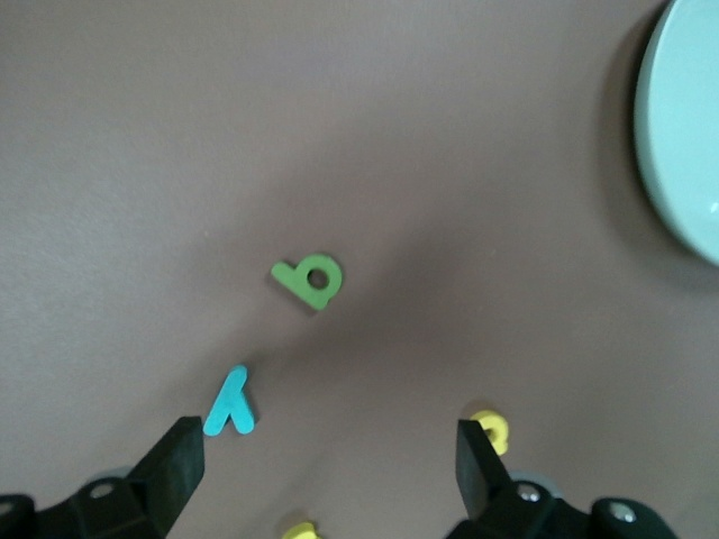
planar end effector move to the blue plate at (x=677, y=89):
20 centimetres right / 16 centimetres up
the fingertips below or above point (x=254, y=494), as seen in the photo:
above
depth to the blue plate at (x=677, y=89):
26 centimetres
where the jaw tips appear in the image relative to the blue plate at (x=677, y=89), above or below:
below
